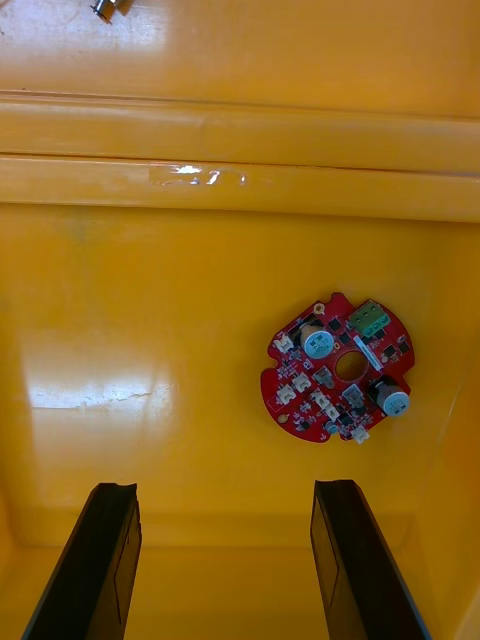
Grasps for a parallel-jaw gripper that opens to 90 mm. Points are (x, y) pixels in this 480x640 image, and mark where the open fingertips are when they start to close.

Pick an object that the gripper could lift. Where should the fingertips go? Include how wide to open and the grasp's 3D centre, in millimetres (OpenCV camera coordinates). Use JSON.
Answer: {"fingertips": [[267, 418], [413, 377]], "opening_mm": 90, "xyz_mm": [65, 53, 236]}

